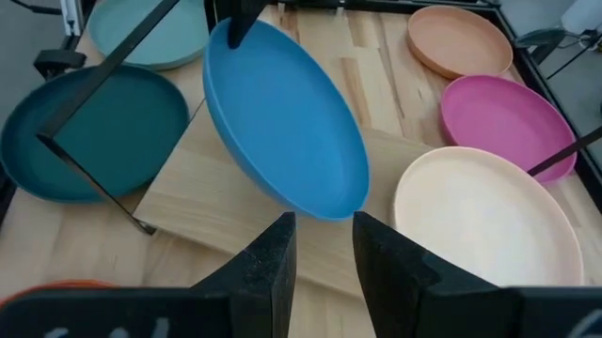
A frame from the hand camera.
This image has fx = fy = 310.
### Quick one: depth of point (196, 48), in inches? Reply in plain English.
Looking through the camera, point (196, 48) is about 18 in away.

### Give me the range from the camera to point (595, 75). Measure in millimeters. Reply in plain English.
Relative to the camera, point (595, 75) sits at a depth of 1939 mm.

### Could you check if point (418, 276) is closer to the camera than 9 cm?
Yes

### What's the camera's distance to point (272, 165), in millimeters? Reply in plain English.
The depth of point (272, 165) is 254 mm.

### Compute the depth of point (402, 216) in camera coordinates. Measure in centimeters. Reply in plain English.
The distance between the lens and point (402, 216) is 31 cm.

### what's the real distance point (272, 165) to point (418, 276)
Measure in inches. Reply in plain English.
The straight-line distance between point (272, 165) and point (418, 276) is 8 in.

